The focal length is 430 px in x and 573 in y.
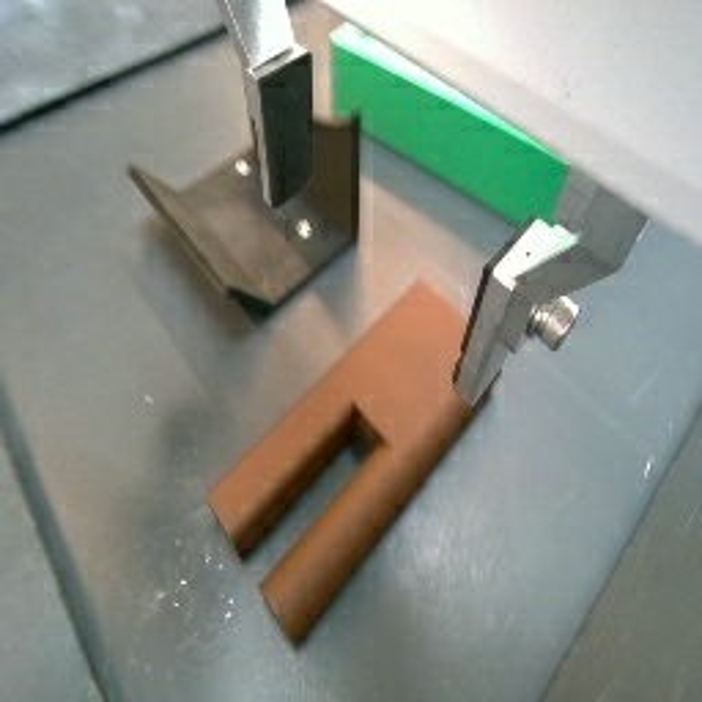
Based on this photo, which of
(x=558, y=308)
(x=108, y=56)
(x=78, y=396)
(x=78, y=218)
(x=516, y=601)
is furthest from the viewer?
(x=108, y=56)

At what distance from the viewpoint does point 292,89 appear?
0.507ft

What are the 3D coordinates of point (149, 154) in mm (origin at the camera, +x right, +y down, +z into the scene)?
(-163, -126, 358)

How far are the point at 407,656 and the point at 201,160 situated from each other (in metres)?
0.313

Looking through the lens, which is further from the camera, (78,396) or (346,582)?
(78,396)

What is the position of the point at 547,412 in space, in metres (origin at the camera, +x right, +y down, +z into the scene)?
(0.114, 0.025, 0.239)

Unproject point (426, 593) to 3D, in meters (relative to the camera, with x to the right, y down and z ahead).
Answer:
(0.038, 0.082, 0.195)

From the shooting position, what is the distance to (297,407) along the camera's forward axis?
21.4 centimetres

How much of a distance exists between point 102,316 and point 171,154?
13.7 cm

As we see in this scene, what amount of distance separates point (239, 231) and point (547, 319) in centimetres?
23.6

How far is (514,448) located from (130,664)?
0.651ft

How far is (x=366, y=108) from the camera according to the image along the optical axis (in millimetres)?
357

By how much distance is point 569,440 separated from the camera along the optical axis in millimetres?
231

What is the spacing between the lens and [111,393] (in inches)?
9.69

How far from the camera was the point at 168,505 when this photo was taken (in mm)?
215

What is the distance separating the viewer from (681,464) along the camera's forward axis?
0.211 m

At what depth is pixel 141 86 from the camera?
0.414 meters

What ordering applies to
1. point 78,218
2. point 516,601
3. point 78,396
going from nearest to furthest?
point 516,601 < point 78,396 < point 78,218

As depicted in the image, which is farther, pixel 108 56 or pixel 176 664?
pixel 108 56

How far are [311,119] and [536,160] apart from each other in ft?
0.601

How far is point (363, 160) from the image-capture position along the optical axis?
35.3 cm

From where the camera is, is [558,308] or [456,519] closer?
[558,308]

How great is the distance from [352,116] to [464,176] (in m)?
0.114
